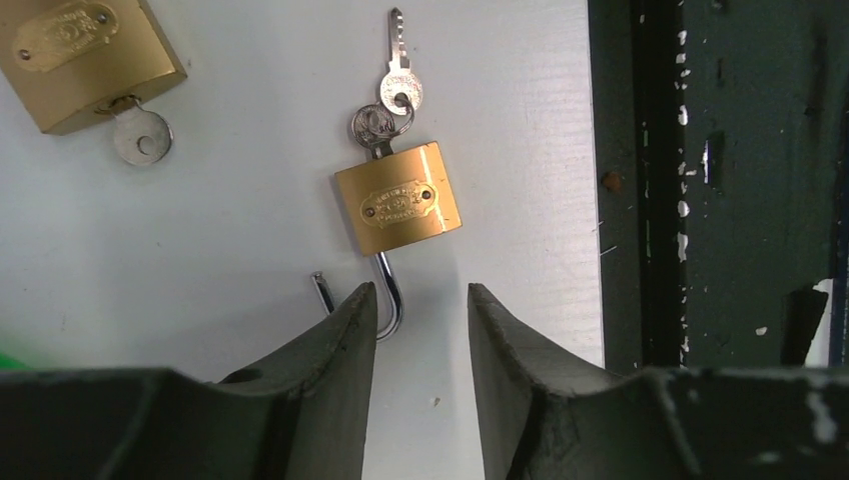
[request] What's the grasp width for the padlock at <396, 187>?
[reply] 0.036 m, roughly.
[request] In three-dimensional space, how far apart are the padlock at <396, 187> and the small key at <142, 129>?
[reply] Around 0.089 m.
